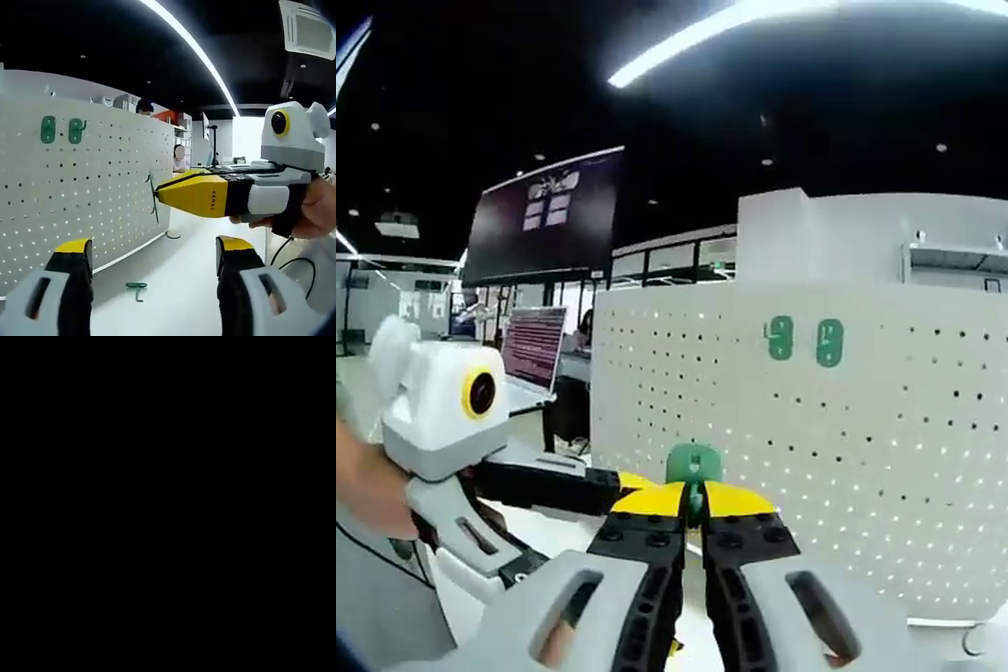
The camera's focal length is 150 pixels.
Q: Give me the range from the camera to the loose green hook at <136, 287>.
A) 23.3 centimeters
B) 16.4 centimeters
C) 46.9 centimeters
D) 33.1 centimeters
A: A)
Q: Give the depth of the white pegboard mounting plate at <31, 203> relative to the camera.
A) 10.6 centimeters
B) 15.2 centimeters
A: B)
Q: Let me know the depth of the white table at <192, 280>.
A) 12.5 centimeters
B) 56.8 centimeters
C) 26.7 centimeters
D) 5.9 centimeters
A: C)
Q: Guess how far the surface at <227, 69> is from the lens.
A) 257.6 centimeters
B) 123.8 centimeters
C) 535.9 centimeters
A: A)
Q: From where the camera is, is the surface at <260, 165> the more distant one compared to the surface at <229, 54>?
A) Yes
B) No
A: B)
